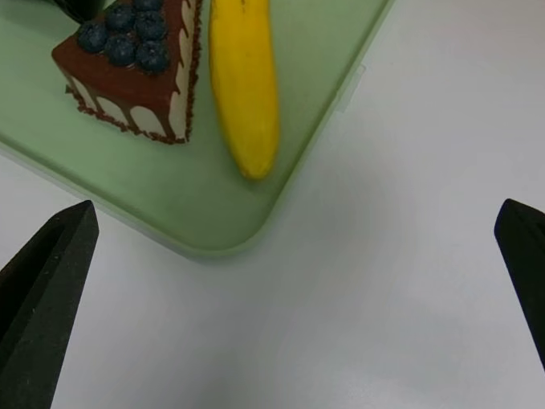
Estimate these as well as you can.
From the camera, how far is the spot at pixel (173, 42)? From where the picture was taken, the spot at pixel (173, 42) is about 25.8 cm away.
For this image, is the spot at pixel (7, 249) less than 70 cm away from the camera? Yes
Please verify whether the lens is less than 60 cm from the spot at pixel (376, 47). Yes
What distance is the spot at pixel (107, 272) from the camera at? The spot at pixel (107, 272) is at a depth of 27.9 cm.
